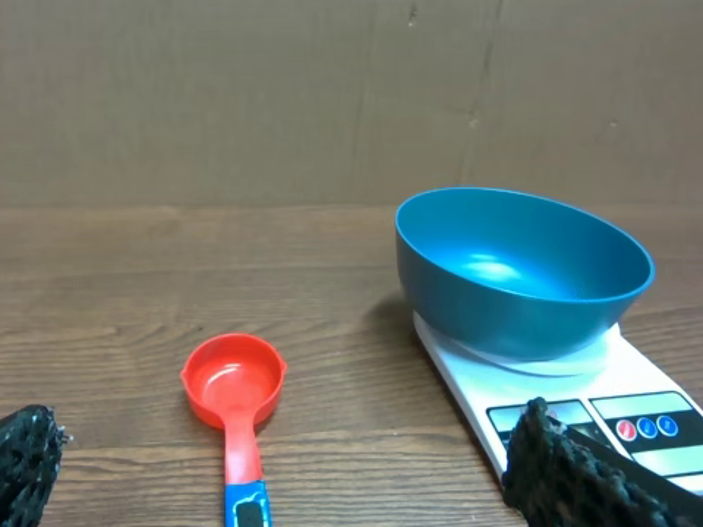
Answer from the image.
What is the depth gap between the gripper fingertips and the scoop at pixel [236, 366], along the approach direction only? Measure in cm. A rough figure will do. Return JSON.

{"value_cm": 20}

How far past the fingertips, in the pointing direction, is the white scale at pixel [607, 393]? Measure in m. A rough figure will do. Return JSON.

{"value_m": 0.17}

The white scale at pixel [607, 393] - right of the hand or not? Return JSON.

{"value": true}

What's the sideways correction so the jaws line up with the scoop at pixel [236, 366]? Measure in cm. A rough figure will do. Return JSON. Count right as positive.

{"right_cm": -4}

